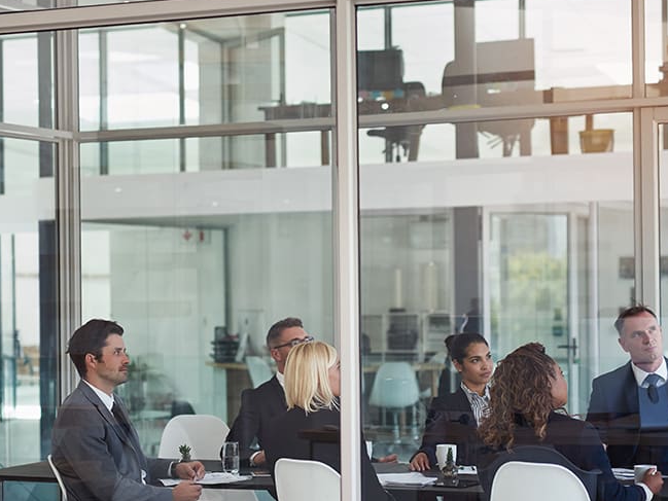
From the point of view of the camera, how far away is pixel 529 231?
4.92m

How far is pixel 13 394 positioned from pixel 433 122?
2.09 m

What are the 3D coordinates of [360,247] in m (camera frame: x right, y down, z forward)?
(0.09, -0.01, 4.24)

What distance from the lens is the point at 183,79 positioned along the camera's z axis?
4.49 meters

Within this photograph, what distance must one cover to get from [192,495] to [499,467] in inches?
43.9

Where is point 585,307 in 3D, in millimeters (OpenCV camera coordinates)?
(1014, 229, 5017)

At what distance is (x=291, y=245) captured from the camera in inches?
168

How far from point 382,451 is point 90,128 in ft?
5.31

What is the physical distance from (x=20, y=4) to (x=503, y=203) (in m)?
1.96

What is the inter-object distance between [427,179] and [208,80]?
86 centimetres

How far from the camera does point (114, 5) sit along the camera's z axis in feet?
14.9

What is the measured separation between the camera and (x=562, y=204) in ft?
16.0

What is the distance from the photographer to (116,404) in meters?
4.62

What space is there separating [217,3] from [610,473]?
2136 mm

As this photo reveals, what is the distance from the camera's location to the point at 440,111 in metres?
4.46

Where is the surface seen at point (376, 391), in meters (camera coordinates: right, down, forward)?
(0.15, 0.49, 4.33)

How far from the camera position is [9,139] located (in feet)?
16.2

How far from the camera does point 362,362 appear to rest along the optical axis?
4.26m
